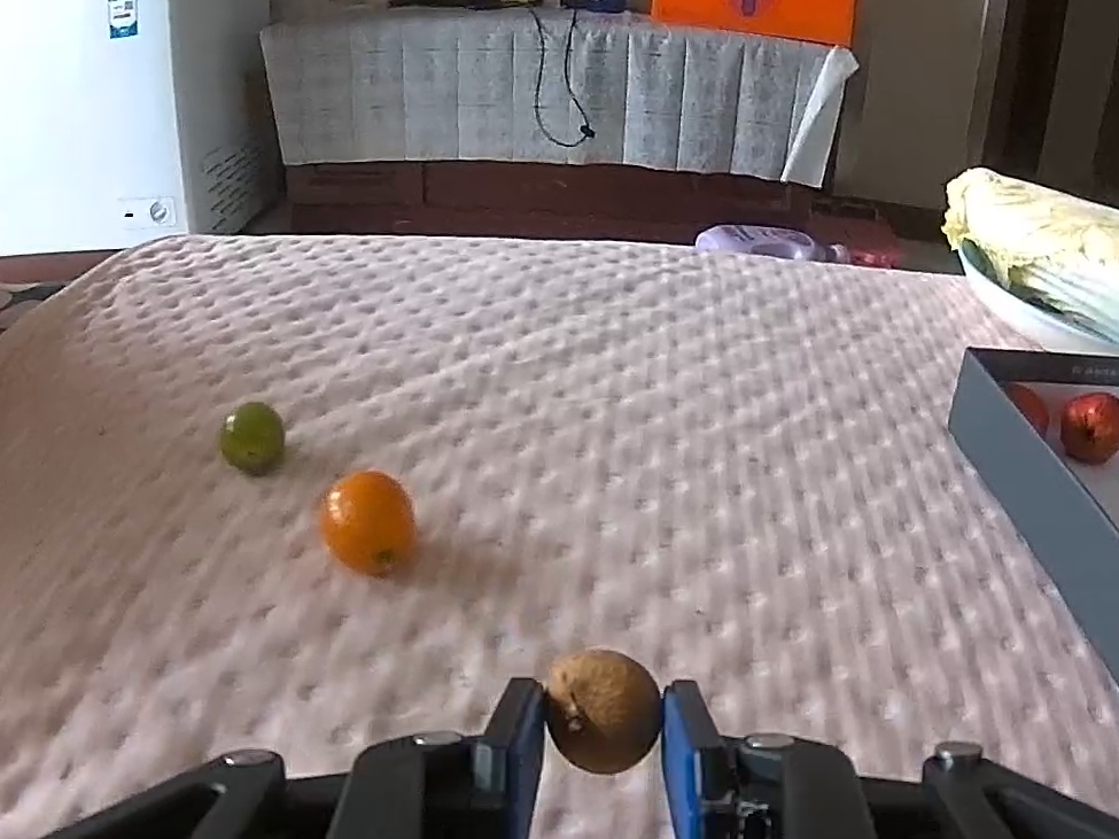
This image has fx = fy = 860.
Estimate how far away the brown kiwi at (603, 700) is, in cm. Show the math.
True span ≈ 2.3 cm
Edge pixels: (603, 650), (603, 774)
Span in the image = 774 − 650 = 124 px
Depth = focal length × true span / span in the image = 860 × 2.3 / 124 = 16.0 cm
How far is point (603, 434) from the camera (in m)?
0.353
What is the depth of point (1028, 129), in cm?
292.2
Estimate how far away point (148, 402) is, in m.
0.350
